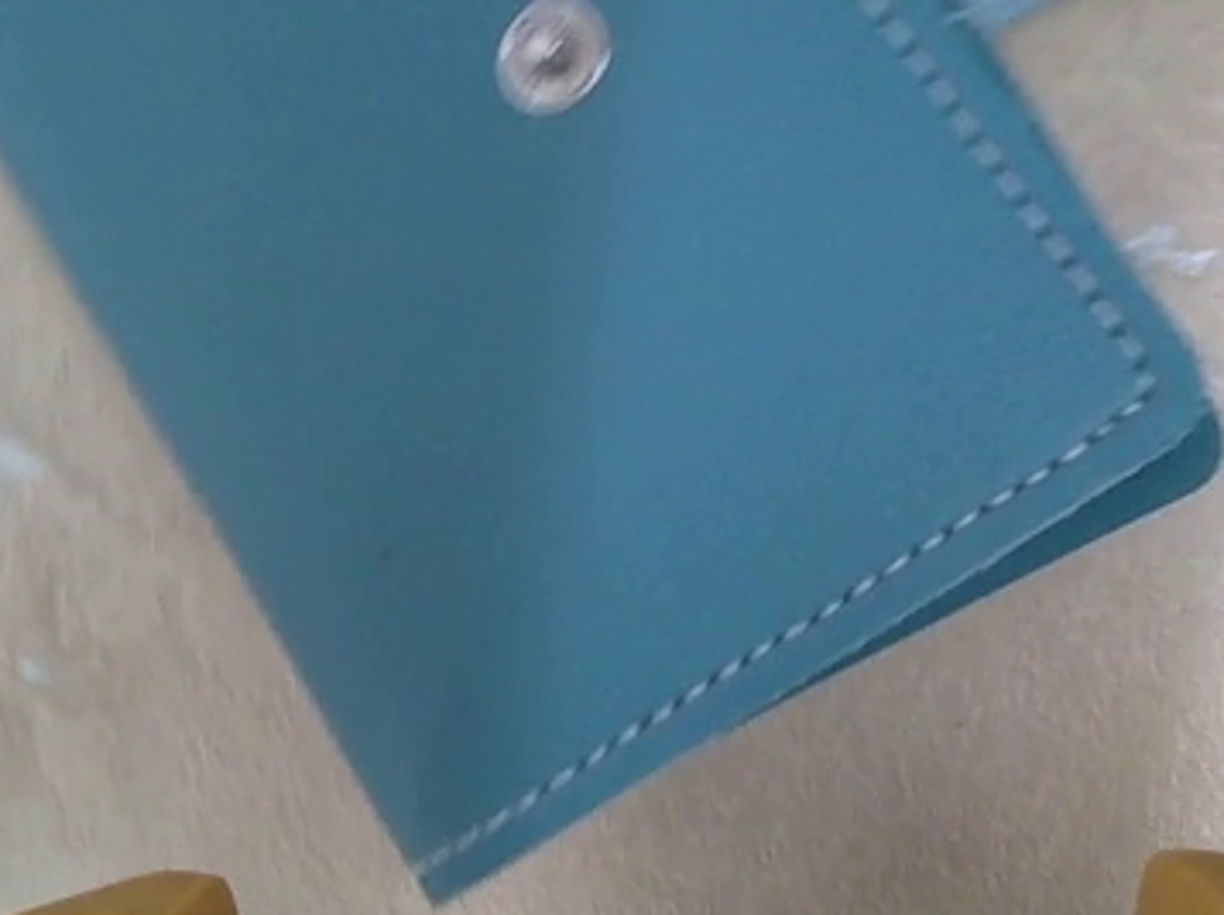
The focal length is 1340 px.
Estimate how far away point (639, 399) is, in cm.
10.4
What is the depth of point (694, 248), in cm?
10.4
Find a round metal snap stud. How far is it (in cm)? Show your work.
Pixel: (553, 49)
Edge pixels: (508, 100), (597, 10)
Span in the image = √((597 − 508)² + (100 − 10)²) = 127 px
Physical span ≈ 1.0 cm
Distance from the camera = focal length × physical span ÷ span in the image = 1340 × 1.0 ÷ 127 = 10.6 cm
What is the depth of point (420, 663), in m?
0.107
